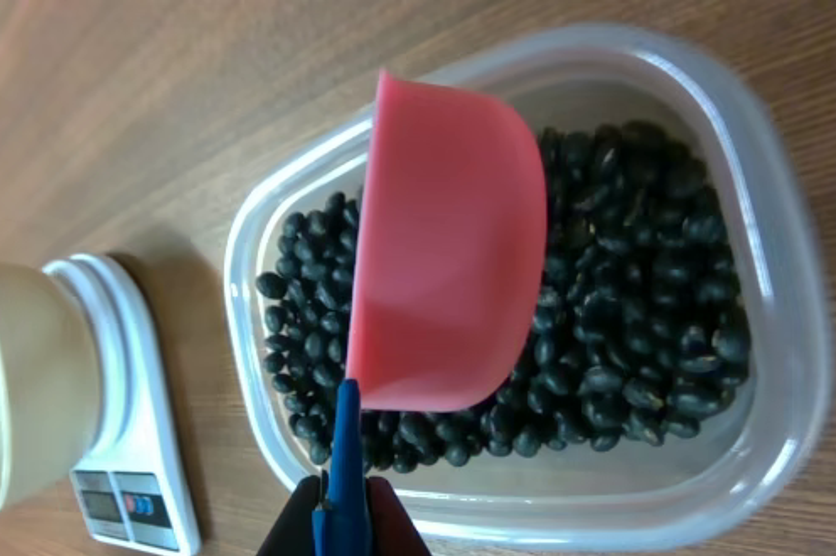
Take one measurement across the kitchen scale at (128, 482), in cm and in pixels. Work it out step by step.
Physical size: about 21.6 cm
Opposite edges: (81, 255), (144, 552)
Size in the image = sqrt((144 - 81)^2 + (552 - 255)^2) = 304 px
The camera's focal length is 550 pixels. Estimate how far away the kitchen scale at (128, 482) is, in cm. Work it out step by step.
Distance = focal length * physical size / size in the image = 550 * 21.6 / 304 = 39.1 cm
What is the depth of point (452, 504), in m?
0.153
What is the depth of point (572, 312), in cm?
16.3
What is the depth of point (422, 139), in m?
0.112
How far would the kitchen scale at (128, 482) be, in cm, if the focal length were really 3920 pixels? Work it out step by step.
Distance = focal length * physical size / size in the image = 3920 * 21.6 / 304 = 278.5 cm
